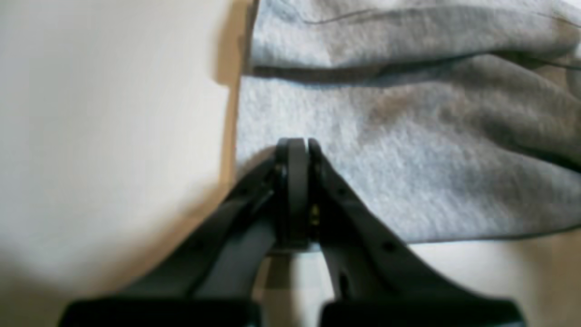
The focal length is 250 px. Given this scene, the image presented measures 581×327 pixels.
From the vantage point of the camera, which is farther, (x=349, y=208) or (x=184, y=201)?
(x=184, y=201)

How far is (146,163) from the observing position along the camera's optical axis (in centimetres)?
12.9

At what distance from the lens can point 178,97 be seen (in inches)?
5.52

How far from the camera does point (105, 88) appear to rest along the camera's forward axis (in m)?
0.142

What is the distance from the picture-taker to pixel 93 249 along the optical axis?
0.116 m

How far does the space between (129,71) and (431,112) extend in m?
0.174

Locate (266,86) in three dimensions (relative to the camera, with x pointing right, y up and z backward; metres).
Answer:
(-0.016, 0.044, -0.134)

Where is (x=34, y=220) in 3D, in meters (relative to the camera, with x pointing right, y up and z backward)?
(-0.130, -0.027, -0.121)

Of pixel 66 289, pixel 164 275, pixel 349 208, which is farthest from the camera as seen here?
pixel 66 289

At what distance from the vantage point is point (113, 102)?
14.0cm

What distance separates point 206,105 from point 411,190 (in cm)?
11.8

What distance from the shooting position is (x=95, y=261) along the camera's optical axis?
0.376ft

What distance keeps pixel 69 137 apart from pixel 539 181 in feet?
0.801

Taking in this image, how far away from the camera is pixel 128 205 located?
0.122m

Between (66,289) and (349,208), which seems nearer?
(349,208)

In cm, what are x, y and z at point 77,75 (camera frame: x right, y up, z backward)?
(-13.0, 5.4, -14.5)

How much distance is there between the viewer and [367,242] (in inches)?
2.47

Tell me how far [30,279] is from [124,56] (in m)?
0.127

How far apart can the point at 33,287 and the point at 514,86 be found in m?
0.262

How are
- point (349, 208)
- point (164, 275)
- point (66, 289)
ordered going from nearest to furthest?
1. point (164, 275)
2. point (349, 208)
3. point (66, 289)

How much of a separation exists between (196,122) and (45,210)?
0.283 feet

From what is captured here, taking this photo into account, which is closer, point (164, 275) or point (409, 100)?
point (164, 275)

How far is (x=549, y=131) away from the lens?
0.124 meters
